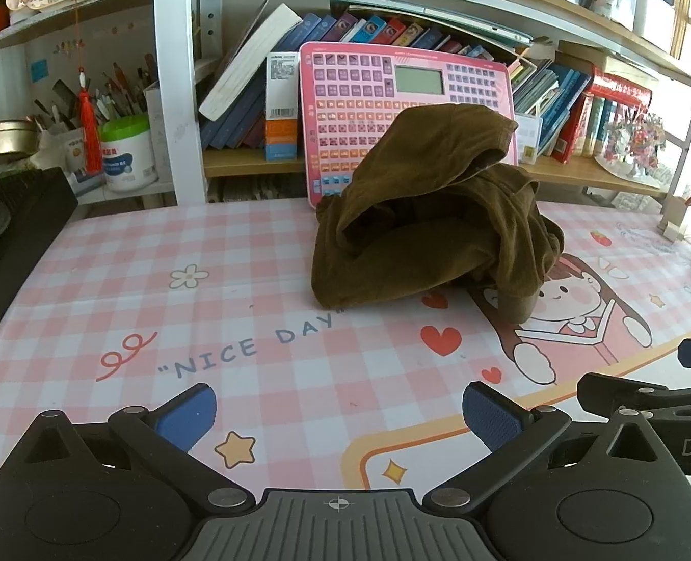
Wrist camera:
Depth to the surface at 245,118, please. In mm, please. 481 millimetres
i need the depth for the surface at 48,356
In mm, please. 246 millimetres
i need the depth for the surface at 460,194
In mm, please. 273 millimetres
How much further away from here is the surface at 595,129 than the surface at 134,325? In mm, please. 352 millimetres
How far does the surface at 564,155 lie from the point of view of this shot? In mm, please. 601 millimetres
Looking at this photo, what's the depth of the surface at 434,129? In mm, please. 270 millimetres
